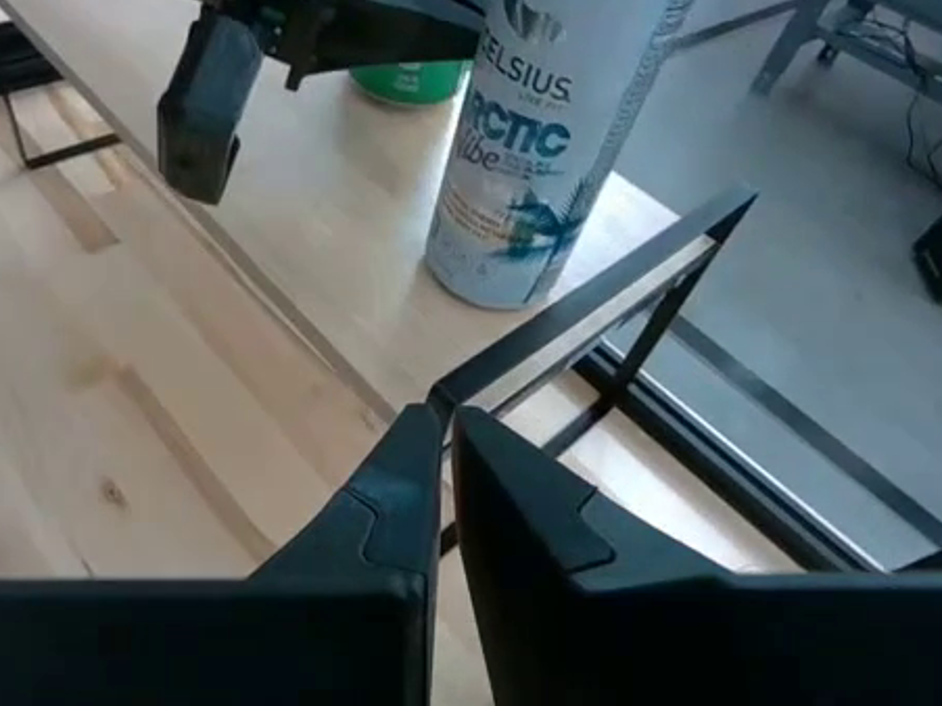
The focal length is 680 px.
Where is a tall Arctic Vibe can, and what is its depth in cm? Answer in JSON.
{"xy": [587, 9], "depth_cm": 17.6}
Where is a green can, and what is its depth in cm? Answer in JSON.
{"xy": [402, 82], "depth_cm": 34.1}
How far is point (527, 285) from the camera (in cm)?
26.4
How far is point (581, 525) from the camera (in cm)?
6.6
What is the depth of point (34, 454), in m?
0.357
